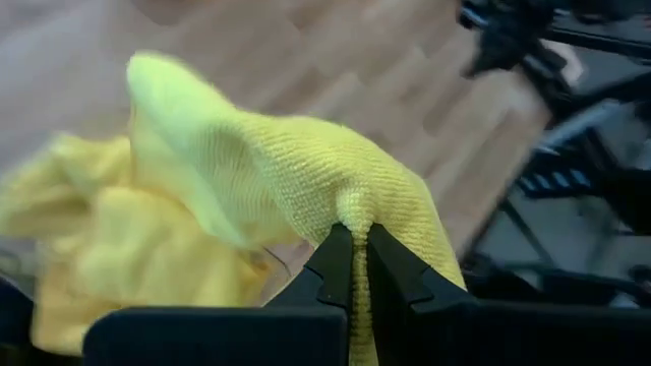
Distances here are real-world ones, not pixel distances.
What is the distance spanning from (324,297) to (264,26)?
485 mm

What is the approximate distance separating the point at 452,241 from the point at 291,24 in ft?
1.447

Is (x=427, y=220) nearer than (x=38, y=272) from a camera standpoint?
Yes

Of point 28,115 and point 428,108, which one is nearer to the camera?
point 28,115

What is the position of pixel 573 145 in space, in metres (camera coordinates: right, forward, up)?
(0.555, 0.738, 0.091)

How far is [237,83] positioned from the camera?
0.447 metres

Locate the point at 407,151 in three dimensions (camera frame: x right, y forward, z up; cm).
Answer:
(13.3, 55.2, 5.7)

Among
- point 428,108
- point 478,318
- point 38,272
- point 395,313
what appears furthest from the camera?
point 428,108

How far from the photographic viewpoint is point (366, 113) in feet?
1.725

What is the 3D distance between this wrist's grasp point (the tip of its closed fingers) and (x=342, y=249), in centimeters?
2.6

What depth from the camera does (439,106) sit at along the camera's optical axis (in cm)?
58.9

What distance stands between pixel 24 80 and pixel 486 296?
0.705 m

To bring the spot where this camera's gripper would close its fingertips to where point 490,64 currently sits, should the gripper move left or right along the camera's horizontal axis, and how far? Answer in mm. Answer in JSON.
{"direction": "right", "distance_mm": 232}

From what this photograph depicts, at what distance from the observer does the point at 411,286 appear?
0.067m

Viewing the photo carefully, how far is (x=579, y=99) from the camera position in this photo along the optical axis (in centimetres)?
67.9

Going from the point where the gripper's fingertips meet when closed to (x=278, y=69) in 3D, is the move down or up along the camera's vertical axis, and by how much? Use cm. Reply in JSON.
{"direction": "up", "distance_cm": 18.6}

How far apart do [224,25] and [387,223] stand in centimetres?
43.8

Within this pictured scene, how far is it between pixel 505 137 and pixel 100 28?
0.681 metres

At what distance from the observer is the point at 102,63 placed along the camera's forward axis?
383 millimetres

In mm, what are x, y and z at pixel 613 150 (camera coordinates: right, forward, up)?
(666, 759, 82)

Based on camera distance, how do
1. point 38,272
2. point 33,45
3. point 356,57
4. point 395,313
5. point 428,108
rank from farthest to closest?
point 428,108
point 356,57
point 33,45
point 38,272
point 395,313

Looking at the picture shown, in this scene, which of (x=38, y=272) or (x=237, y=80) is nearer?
(x=38, y=272)

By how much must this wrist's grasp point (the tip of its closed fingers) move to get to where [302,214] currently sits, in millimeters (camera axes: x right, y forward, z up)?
(-19, 2, 10)

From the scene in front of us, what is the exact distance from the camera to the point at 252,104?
0.453m

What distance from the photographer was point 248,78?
17.84 inches

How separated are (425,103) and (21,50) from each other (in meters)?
0.550

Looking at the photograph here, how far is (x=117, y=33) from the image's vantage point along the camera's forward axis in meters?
0.392
